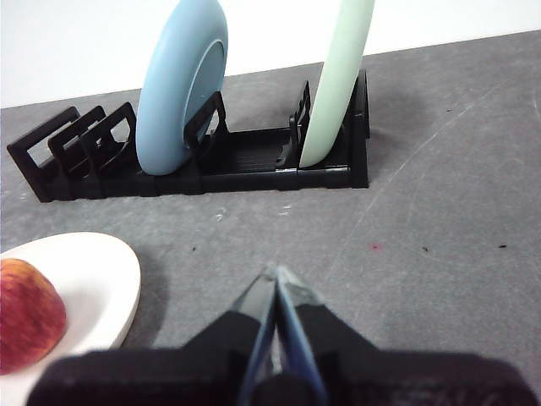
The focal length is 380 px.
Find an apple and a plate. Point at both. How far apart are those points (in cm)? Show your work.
Apple: pixel (32, 310), depth ≈ 25.2 cm
Plate: pixel (93, 270), depth ≈ 33.0 cm
Difference across the image ≈ 1.3 cm
Depth difference = 33.0 − 25.2 = 7.8 cm
Distance = √(difference across the image² + depth difference²) = √(1.3² + 7.8²) = 7.9 cm
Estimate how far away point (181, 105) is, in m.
0.348
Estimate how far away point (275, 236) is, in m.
0.339
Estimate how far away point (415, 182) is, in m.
0.364
